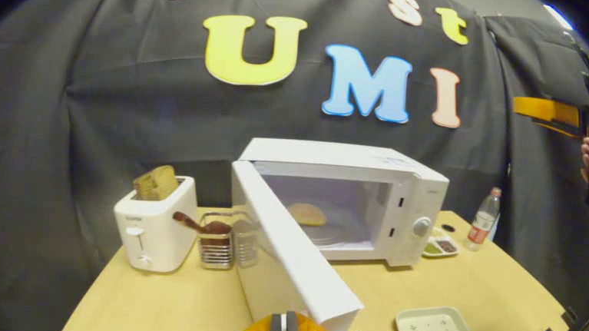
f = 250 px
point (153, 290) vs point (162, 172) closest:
point (153, 290)
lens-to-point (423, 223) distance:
19 in
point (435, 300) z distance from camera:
16 in
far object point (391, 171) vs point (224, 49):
point (224, 49)
